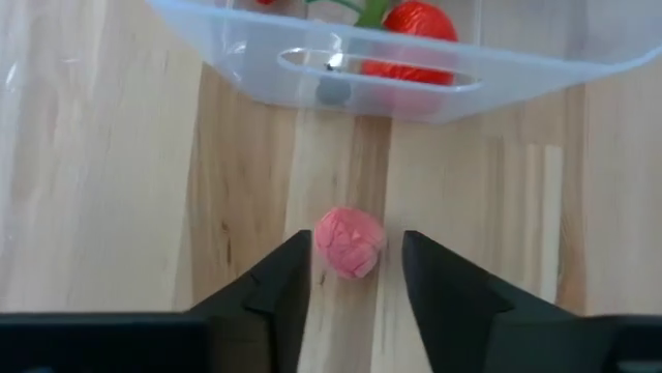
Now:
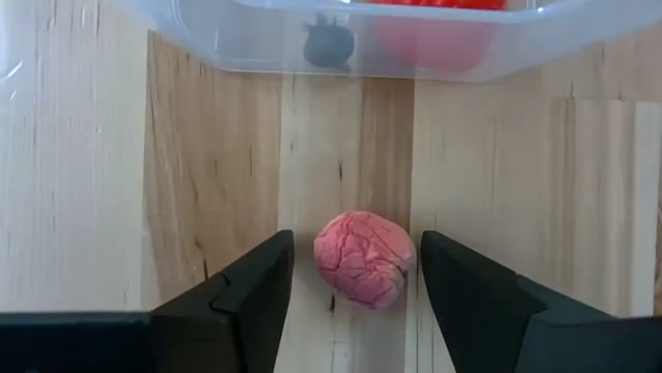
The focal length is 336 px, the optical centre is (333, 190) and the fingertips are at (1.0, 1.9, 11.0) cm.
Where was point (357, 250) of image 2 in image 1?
[345, 232]
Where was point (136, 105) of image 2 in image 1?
[187, 120]
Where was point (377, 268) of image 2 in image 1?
[358, 246]
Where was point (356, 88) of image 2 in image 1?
[350, 121]
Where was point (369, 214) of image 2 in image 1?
[354, 209]
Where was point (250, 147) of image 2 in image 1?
[270, 159]
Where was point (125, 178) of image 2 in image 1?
[173, 176]
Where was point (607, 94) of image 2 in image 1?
[525, 139]
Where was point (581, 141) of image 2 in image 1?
[507, 170]
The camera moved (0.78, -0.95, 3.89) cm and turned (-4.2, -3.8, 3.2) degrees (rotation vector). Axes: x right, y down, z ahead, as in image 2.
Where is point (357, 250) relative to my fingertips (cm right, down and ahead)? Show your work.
In image 1: (345, 232)
Lens distortion: small
Corrected for the turn = (345, 232) rotated by (4.2, 3.8, -3.2) degrees = (369, 206)
Disparity in y = 206 - 250 = -44 px
Pixels from centre = 206 - 190 = 16 px
Depth = (focal length * move down - pixels from centre * move ahead) / disparity = (336 * (-0.95) - 16 * 3.89) / (-44) = (-319.2 - 62.24) / (-44) = -381.44 / (-44) = 8.7 cm
Right of the camera = (x - centre x) * depth / focal length = (357 - 333) * 8.7 / 336 = 0.6 cm
Down from the camera = (y - centre y) * depth / focal length = (250 - 190) * 8.7 / 336 = 1.6 cm
From the fingertips = (right, down, depth) - fingertips = (0.6, 1.6, 8.7) - (1.0, 1.9, 11.0) = (-0.4, -0.3, -2.3) cm
Between the fingers? maybe
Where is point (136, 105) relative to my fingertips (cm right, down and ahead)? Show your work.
In image 1: (187, 120)
Lens distortion: small
Corrected for the turn = (187, 120) rotated by (4.2, 3.8, -3.2) degrees = (206, 104)
Disparity in x = 206 - 136 = 70 px
Pixels from centre = 206 - 333 = -127 px
Depth = (focal length * move right - pixels from centre * move ahead) / disparity = (336 * 0.78 - (-127) * 3.89) / 70 = (262.08 - (-494.03)) / 70 = 756.11 / 70 = 10.8 cm
Right of the camera = (x - centre x) * depth / focal length = (136 - 333) * 10.8 / 336 = -6.3 cm
Down from the camera = (y - centre y) * depth / focal length = (105 - 190) * 10.8 / 336 = -2.7 cm
From the fingertips = (right, down, depth) - fingertips = (-6.3, -2.7, 10.8) - (1.0, 1.9, 11.0) = (-7.3, -4.6, -0.2) cm
Between the fingers? no
